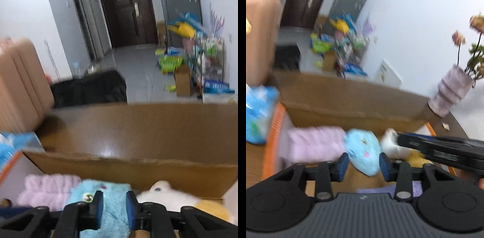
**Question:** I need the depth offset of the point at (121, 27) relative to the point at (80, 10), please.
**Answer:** My estimate is 3.6 ft.

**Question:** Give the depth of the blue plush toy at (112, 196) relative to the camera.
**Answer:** Roughly 0.7 ft from the viewpoint.

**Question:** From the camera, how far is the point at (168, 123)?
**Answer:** Depth: 1.2 ft.

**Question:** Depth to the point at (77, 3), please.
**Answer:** Roughly 9.3 ft from the viewpoint.

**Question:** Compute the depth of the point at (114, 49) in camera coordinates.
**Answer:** I'd estimate 14.5 ft.

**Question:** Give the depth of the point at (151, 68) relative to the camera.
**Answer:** Close to 9.3 ft.

